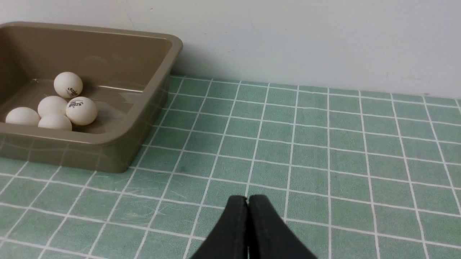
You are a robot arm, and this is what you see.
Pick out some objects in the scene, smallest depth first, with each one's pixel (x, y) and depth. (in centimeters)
white ball: [21, 115], 43.1 cm
white ball: [56, 121], 43.3 cm
white ball: [50, 105], 44.8 cm
white ball: [81, 110], 44.9 cm
white ball: [67, 85], 48.8 cm
brown bin: [126, 73], 51.4 cm

